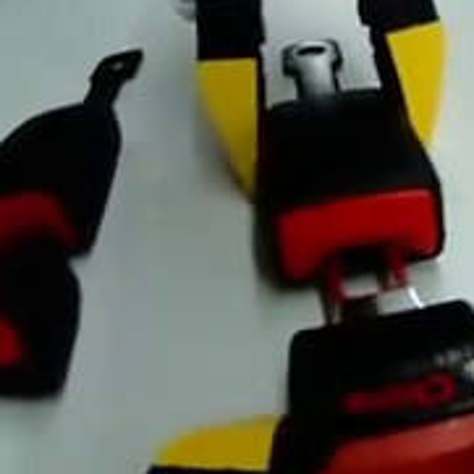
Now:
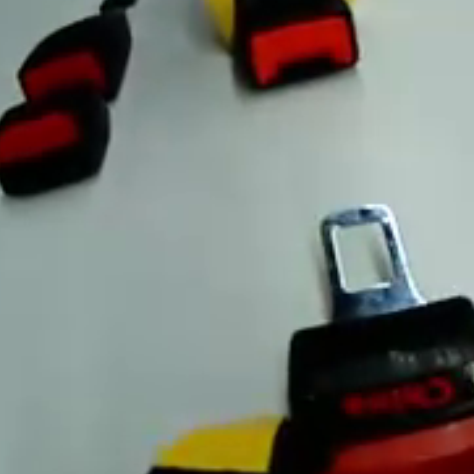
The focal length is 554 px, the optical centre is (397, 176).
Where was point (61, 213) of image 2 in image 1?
[15, 431]
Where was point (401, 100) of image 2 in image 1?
out of view
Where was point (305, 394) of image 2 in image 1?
on the gripper
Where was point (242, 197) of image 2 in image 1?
out of view
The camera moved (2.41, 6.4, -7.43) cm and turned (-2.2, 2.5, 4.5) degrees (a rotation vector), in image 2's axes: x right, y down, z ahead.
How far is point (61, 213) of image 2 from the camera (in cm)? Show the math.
Same point in image 1: (15, 431)
Lens distortion: too large to triangulate
Estimated depth ≈ 19.4 cm
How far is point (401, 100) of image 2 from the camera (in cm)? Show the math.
Same point in image 1: out of view, so can't triangulate
Estimated depth ≈ 22.9 cm
